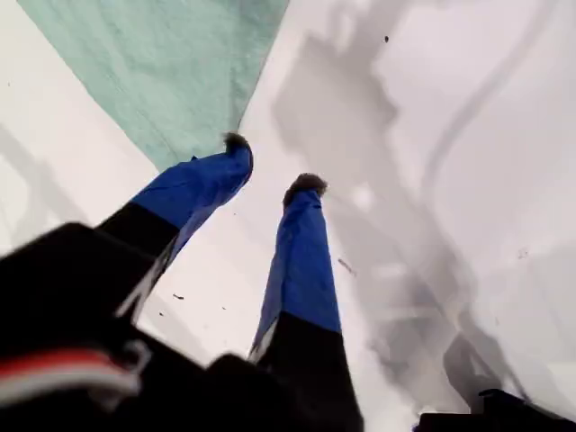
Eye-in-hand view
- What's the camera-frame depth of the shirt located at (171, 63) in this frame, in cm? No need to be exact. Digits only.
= 30
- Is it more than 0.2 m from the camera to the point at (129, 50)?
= Yes
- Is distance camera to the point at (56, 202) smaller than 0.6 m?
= Yes
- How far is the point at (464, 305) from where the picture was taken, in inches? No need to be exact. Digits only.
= 10
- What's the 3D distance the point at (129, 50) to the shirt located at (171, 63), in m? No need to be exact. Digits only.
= 0.04
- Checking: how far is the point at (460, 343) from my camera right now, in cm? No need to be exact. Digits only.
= 27
